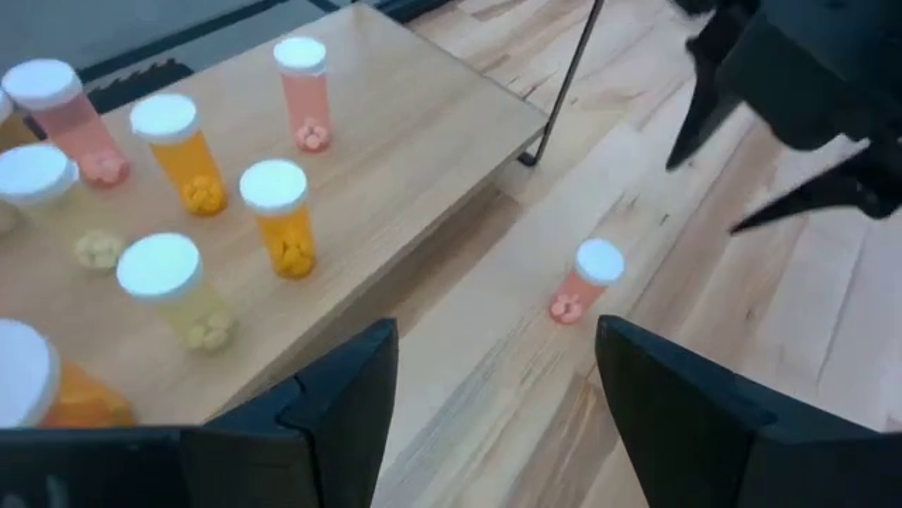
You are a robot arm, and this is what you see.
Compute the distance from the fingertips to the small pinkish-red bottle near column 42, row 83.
Roughly 23.2 centimetres.
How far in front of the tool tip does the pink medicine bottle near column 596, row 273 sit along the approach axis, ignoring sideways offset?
Roughly 13.2 centimetres ahead of the tips.
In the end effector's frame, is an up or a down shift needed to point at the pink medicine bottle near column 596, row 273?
Move down.
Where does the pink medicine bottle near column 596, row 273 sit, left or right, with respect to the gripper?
I'm going with right.
